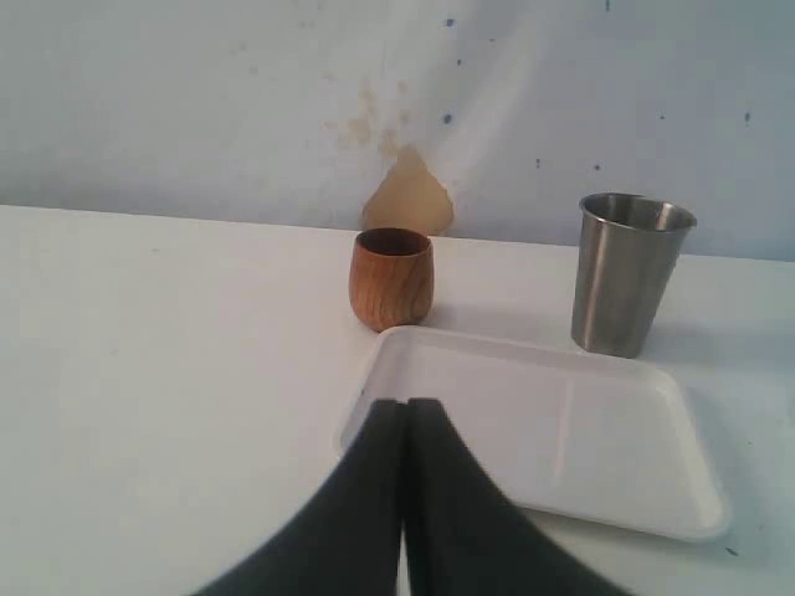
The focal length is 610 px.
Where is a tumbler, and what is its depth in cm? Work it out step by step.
Position in the image: (627, 273)
Opposite edges: (615, 356), (640, 196)
Span in the image = √((640 − 615)² + (356 − 196)²) = 162 px
Physical span ≈ 13.0 cm
Depth = focal length × physical span / span in the image = 610 × 13.0 / 162 = 49.0 cm
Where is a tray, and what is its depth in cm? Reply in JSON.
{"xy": [547, 497], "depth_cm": 35.9}
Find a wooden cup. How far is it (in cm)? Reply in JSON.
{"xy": [393, 278], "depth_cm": 48.9}
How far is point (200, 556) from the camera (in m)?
0.318
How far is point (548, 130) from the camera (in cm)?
69.9
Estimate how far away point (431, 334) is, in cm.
50.6
